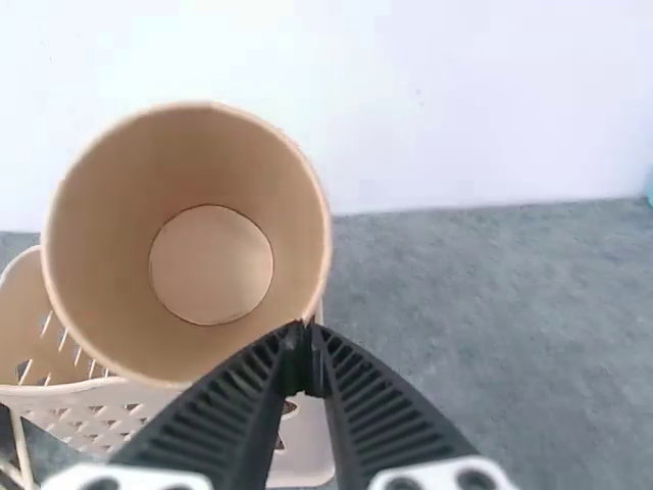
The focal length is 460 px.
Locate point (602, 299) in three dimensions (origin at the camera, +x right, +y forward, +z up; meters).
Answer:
(0.209, 0.363, -0.043)

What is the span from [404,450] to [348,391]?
0.76 inches

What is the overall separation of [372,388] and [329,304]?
274 millimetres

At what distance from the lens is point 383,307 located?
36.6 cm

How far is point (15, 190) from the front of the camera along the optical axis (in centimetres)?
42.7

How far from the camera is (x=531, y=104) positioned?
0.382 m

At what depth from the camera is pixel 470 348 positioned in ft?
1.121

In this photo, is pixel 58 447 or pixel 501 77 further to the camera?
pixel 501 77

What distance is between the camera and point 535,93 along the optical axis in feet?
1.229

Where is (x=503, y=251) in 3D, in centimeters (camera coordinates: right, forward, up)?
(14.3, 39.5, -0.5)

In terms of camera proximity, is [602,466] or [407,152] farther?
[407,152]

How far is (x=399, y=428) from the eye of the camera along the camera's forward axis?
3.45 inches

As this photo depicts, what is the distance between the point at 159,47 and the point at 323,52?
12.1 centimetres

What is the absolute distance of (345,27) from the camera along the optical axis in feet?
1.093

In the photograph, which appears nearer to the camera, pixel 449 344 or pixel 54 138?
pixel 449 344

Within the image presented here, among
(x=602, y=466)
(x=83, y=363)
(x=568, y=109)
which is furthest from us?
(x=568, y=109)

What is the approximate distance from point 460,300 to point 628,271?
0.142 meters

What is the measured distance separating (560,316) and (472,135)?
0.548ft

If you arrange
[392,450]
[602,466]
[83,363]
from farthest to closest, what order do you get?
1. [602,466]
2. [83,363]
3. [392,450]

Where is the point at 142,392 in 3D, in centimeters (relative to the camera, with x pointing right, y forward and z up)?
(-8.1, 19.4, -6.2)

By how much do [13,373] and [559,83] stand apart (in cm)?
40.7

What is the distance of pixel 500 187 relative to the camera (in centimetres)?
44.2

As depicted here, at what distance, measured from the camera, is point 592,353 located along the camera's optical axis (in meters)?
0.335
